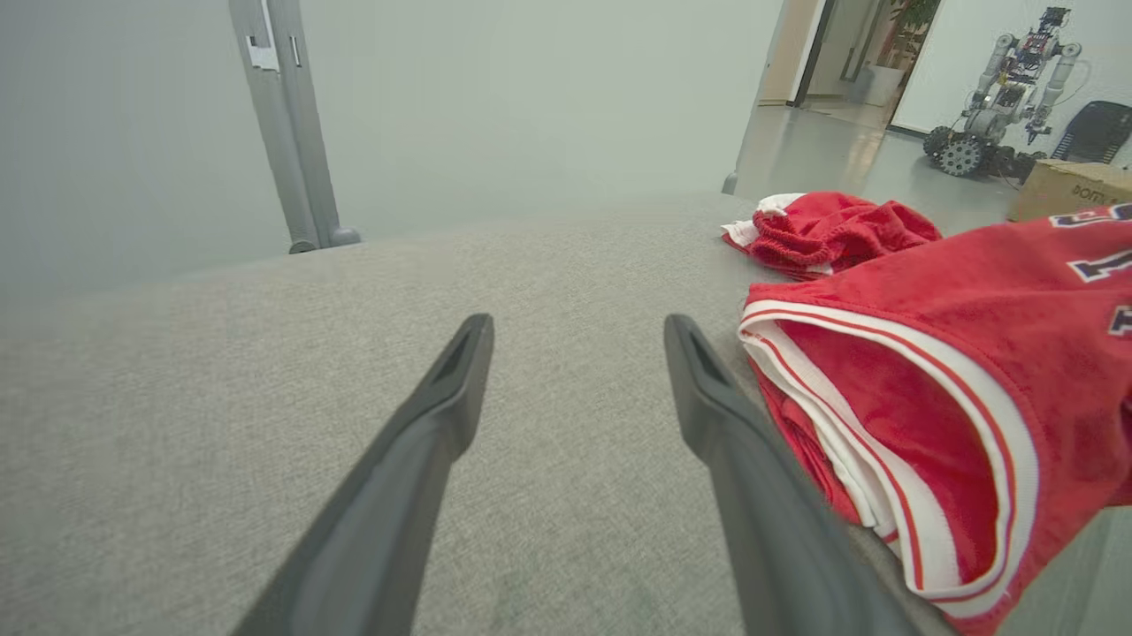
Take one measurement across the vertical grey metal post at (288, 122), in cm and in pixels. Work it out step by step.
True size ~ 7.4 cm
Endpoints: (260, 129), (317, 115)
Size in the image = sqrt((317 - 260)**2 + (129 - 115)**2) = 59 px
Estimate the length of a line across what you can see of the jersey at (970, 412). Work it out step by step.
True size ~ 16.7 cm
Endpoints: (928, 243), (1017, 599)
Size in the image = sqrt((1017 - 928)**2 + (599 - 243)**2) = 367 px
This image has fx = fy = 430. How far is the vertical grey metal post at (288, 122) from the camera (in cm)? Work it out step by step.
Distance = focal length * true size / size in the image = 430 * 7.4 / 59 = 53.9 cm
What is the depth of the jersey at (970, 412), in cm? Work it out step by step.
Distance = focal length * true size / size in the image = 430 * 16.7 / 367 = 19.6 cm
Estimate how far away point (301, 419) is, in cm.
20.3
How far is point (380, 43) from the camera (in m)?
0.58
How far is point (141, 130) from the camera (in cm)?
47.3
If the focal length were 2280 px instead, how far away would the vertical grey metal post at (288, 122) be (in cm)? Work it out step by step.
Distance = focal length * true size / size in the image = 2280 * 7.4 / 59 = 286.0 cm
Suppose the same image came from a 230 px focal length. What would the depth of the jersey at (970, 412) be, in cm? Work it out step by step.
Distance = focal length * true size / size in the image = 230 * 16.7 / 367 = 10.5 cm
